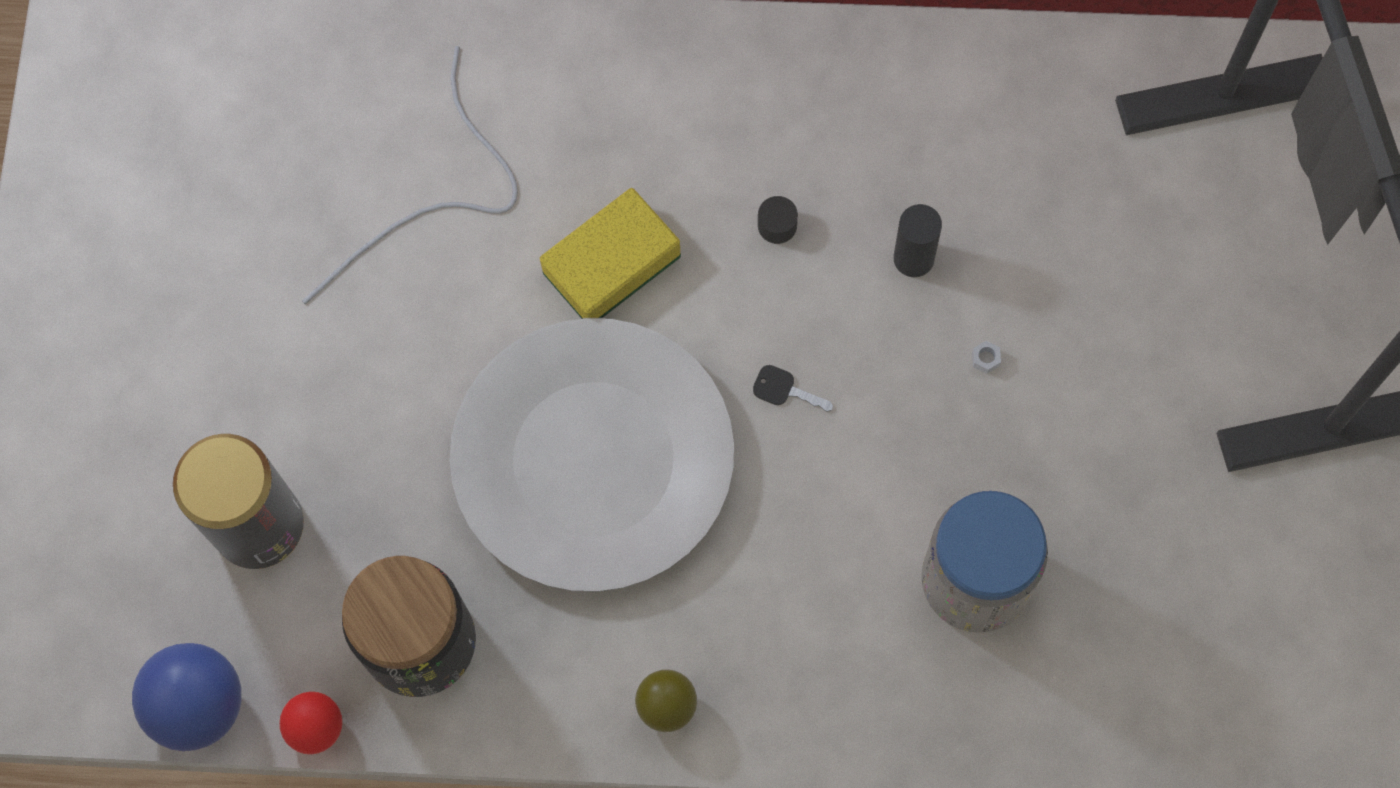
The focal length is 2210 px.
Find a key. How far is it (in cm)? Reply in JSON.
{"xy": [783, 388], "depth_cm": 160.6}
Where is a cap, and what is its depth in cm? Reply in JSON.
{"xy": [777, 219], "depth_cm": 162.7}
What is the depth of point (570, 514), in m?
1.58
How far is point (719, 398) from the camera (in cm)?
158.7
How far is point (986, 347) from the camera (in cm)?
160.7
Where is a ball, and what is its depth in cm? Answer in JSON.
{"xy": [310, 722], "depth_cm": 149.8}
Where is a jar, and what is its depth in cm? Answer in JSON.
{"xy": [984, 561], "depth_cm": 145.7}
